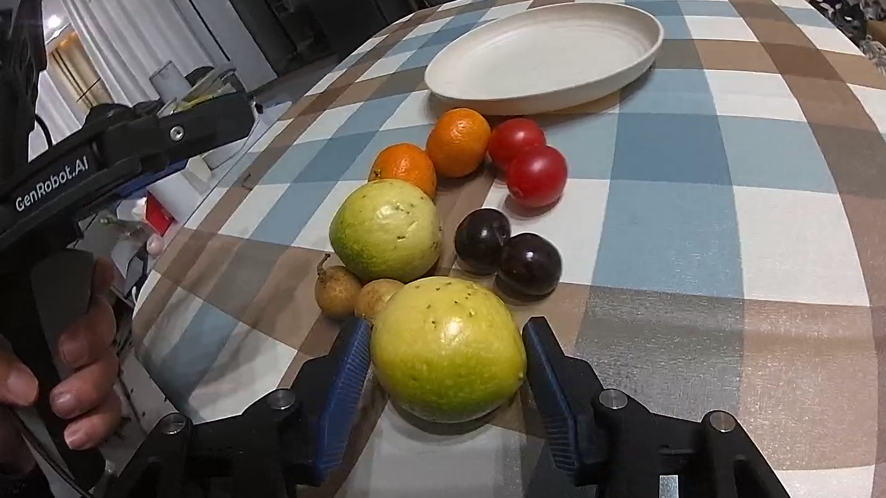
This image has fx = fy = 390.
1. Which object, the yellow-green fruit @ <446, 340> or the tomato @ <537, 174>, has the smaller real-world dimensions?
the tomato
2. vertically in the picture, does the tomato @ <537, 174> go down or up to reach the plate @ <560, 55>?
up
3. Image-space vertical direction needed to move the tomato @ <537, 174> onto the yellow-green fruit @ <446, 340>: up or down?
down
